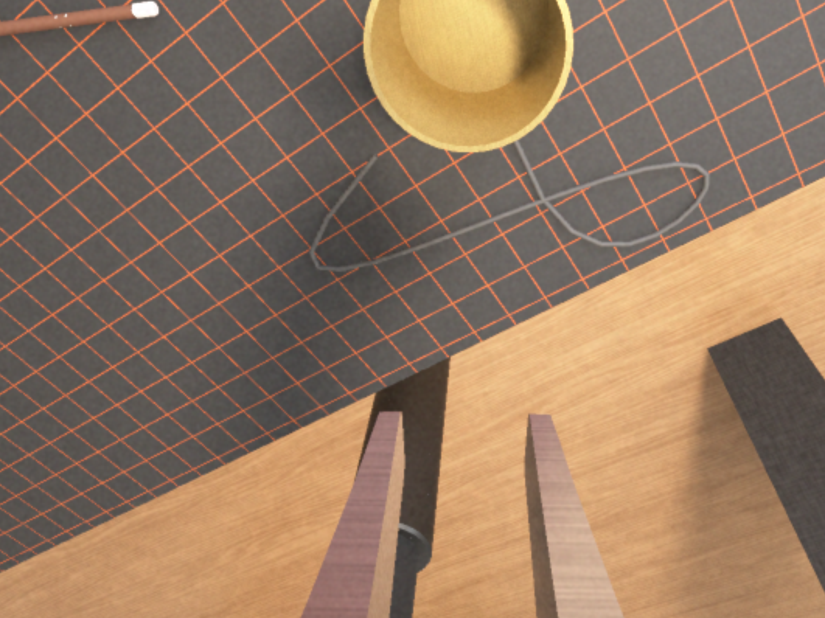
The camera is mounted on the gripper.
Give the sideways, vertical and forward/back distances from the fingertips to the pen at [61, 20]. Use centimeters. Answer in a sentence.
Travel 23.9 cm to the left, 1.9 cm up and 30.9 cm forward.

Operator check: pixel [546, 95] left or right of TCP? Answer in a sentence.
It's right for pixel [546, 95].

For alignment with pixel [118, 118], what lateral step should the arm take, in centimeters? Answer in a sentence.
It's 22.6 cm to the left.

